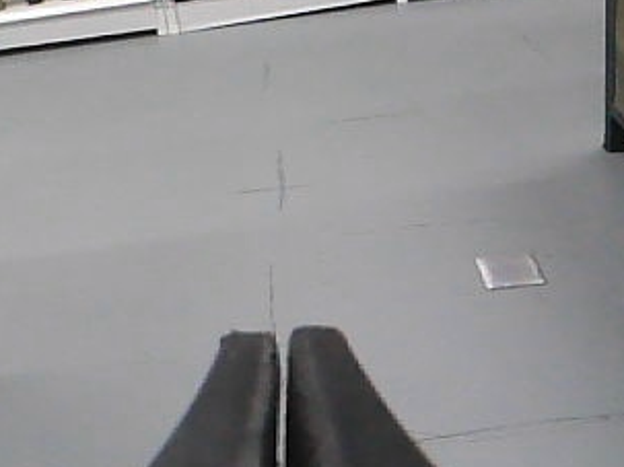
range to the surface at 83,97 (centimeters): 332.0
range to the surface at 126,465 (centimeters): 163.3
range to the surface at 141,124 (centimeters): 301.5
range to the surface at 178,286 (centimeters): 211.5
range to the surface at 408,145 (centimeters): 264.6
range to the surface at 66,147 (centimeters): 293.0
